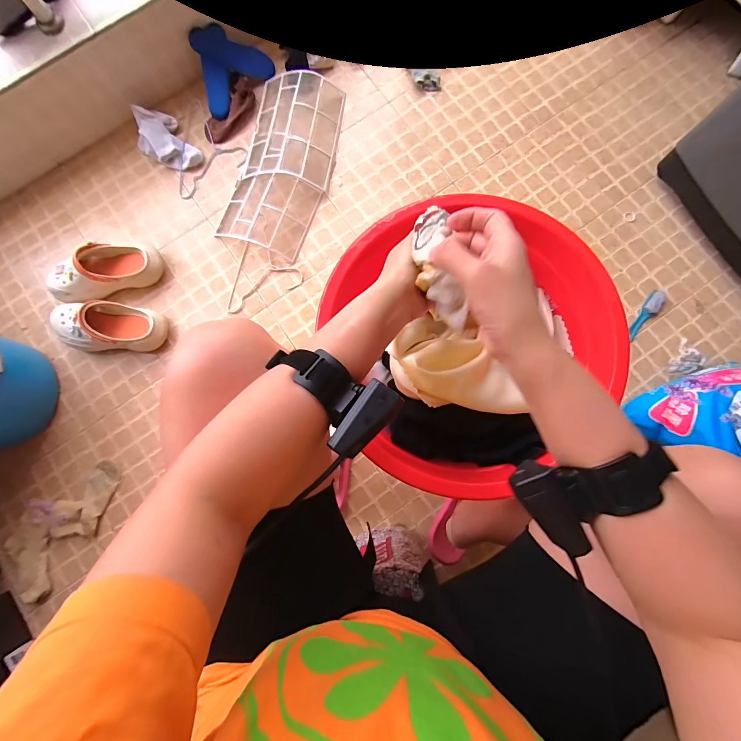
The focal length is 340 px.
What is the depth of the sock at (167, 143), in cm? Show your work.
Opposite edges: (134, 105), (186, 171)
Real span ≈ 22.9 cm
Span in pixels = sqrt((186 - 134)^2 + (171 - 105)^2) = 84 px
Depth = focal length * real span / span in pixels = 340 * 22.9 / 84 = 92.7 cm
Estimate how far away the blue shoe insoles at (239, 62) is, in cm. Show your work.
Opposite edges: (197, 26), (224, 120)
Real span ≈ 26.9 cm
Span in pixels = sqrt((224 - 197)^2 + (120 - 26)^2) = 98 px
Depth = focal length * real span / span in pixels = 340 * 26.9 / 98 = 93.3 cm
